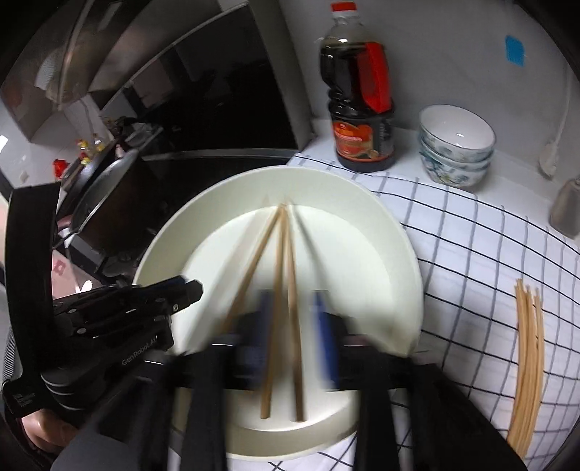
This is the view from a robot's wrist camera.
Tell me the depth offset from the checked cloth at pixel (471, 253) to point (340, 161). Say it as you would aloud.
Thirteen centimetres
Quick one: depth of the sauce bottle at pixel (358, 97)? Say it as you would aloud.
Twenty-four centimetres
What distance separates point (340, 161) from point (258, 272)? Say it as you would aloud.
Twenty-two centimetres
How long would a straight line from the plate at pixel (384, 232) to point (299, 330) be? Say it as you would aloud.
Twelve centimetres
the depth at point (259, 126)? Say it as you would aloud.
Thirty-seven centimetres
Depth-wise, the plate at pixel (384, 232) or point (228, 67): which comes first?
The plate at pixel (384, 232)
point (258, 272) vs point (299, 330), which is further away
Point (258, 272)
